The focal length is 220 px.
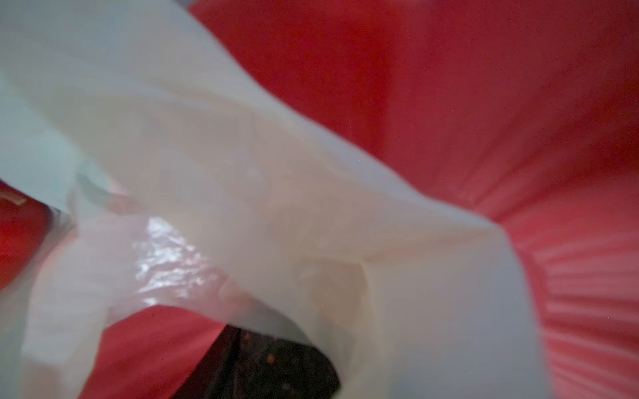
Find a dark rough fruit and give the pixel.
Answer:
(273,366)

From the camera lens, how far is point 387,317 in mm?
86

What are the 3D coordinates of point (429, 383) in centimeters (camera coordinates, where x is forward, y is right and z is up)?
(7.4, 3.9, -5.9)

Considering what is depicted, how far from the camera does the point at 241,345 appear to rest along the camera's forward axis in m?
0.07

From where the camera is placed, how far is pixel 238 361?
0.07m

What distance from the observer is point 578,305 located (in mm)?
92

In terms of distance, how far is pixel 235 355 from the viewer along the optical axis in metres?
0.07

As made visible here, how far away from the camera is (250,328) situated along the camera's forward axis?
7.7 cm

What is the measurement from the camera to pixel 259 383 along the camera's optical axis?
0.07 meters

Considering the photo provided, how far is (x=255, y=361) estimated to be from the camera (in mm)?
69
